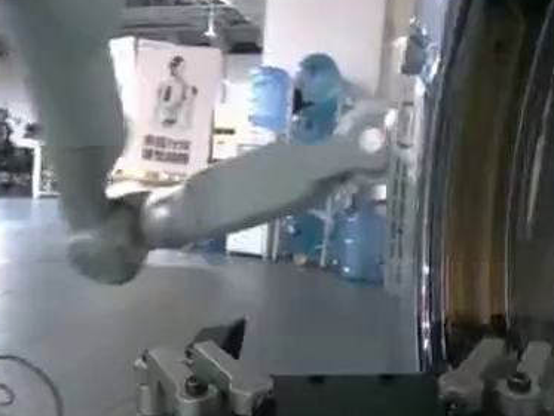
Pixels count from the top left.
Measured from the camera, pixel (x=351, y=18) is 3.36 m away.
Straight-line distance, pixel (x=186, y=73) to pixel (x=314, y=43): 0.95 m.
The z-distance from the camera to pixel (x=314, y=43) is 3.44 m.
